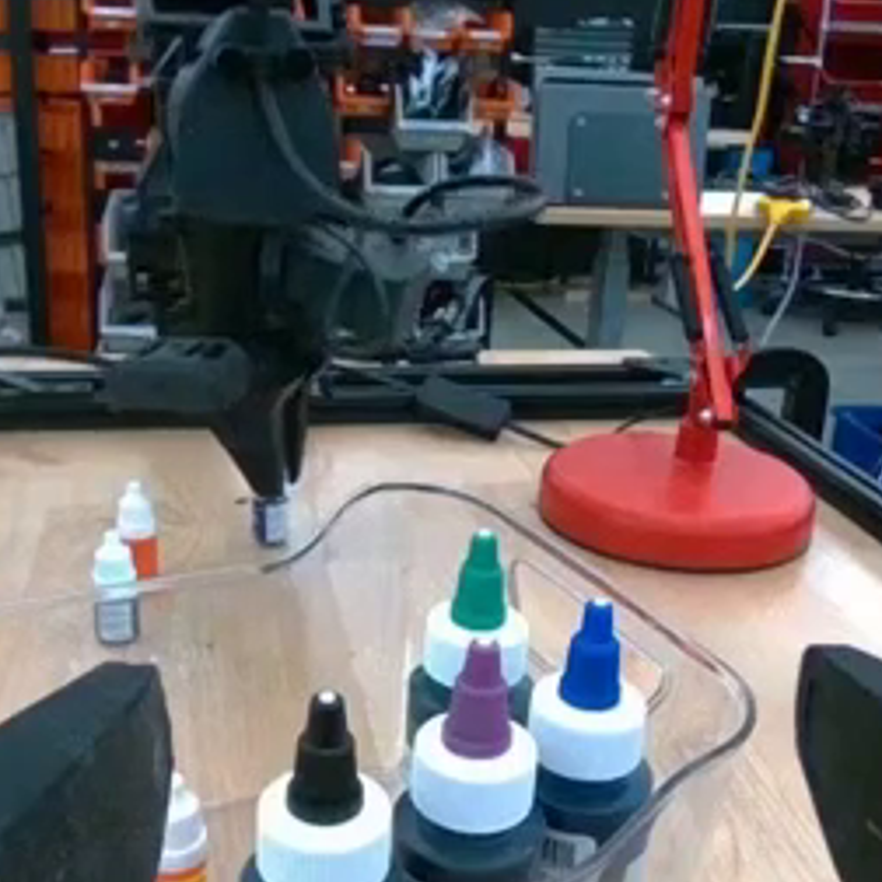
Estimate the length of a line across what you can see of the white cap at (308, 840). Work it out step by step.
True span ~ 2.7 cm
Opposite edges: (257, 840), (390, 840)
Span in the image = 390 - 257 = 133 px
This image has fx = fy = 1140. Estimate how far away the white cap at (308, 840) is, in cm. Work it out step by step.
Distance = focal length * true span / span in the image = 1140 * 2.7 / 133 = 23.1 cm
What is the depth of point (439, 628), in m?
0.306
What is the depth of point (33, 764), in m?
0.077
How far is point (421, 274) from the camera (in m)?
0.497
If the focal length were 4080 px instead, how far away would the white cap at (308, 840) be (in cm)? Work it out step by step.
Distance = focal length * true span / span in the image = 4080 * 2.7 / 133 = 82.8 cm
